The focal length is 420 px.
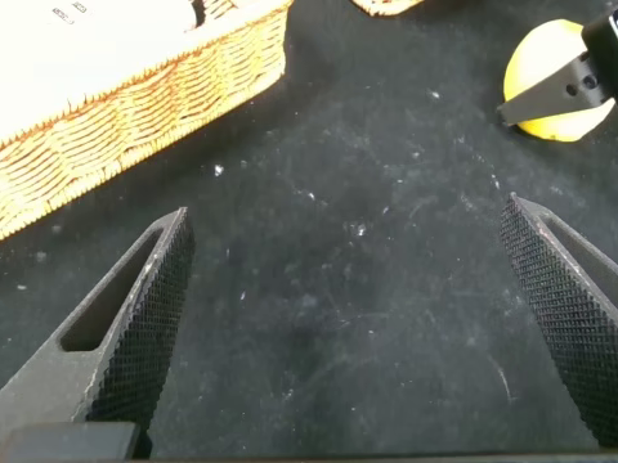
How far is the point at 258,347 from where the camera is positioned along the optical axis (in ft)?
0.694

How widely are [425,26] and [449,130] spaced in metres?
0.096

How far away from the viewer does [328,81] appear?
284 mm

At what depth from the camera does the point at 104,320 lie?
0.268 ft

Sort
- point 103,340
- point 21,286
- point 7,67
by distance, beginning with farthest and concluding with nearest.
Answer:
point 21,286
point 7,67
point 103,340

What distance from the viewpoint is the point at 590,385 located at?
8.3cm

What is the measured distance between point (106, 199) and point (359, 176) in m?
0.147

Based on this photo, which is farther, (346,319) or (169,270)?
(346,319)

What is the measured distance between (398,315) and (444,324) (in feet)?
0.089

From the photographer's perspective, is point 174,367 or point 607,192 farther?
point 607,192

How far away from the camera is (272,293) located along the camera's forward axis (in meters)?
0.223

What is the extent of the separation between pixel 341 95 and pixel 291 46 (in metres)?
0.052

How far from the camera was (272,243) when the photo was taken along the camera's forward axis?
0.234 meters

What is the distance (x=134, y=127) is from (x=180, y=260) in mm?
134

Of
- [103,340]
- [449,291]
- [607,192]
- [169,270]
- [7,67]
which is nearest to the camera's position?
[103,340]

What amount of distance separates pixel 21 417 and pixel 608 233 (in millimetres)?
321

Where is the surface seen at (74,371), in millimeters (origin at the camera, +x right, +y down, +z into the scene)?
(-39, 23, 69)

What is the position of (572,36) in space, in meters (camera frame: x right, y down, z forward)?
(0.172, -0.127, 0.266)

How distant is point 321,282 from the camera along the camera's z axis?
0.230 metres

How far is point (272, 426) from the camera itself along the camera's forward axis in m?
0.199

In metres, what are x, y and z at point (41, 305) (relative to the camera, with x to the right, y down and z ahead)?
(-0.131, 0.036, 0.204)

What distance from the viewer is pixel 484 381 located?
22.2 centimetres

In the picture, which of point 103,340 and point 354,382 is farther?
point 354,382
